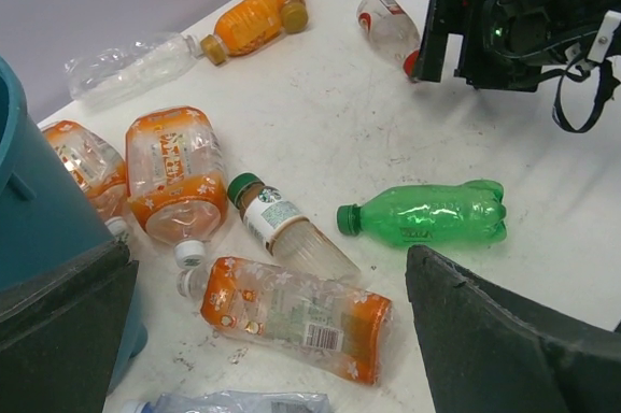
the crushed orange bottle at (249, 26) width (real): 0.064 m.
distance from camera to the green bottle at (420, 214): 0.442 m.
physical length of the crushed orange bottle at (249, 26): 0.121 m.
